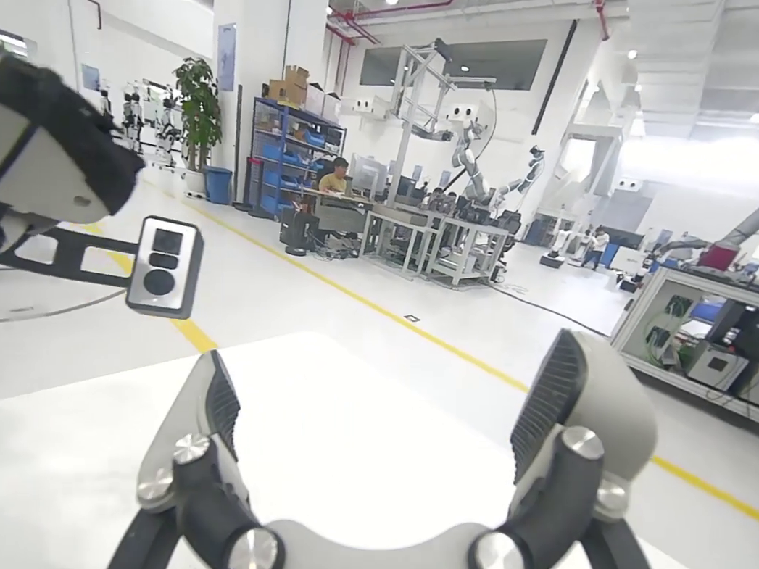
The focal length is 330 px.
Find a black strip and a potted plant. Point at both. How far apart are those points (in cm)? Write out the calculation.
Black strip: pixel (572, 30), depth ≈ 512.4 cm
Potted plant: pixel (198, 89), depth ≈ 440.2 cm
Gap in the image plane ≈ 571.3 cm
Depth gap = 512.4 − 440.2 = 72.2 cm
Distance = √(gap in the image plane² + depth gap²) = √(571.3² + 72.2²) = 575.8 cm
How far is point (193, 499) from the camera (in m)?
0.068
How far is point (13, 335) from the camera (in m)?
1.479
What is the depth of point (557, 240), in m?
6.274
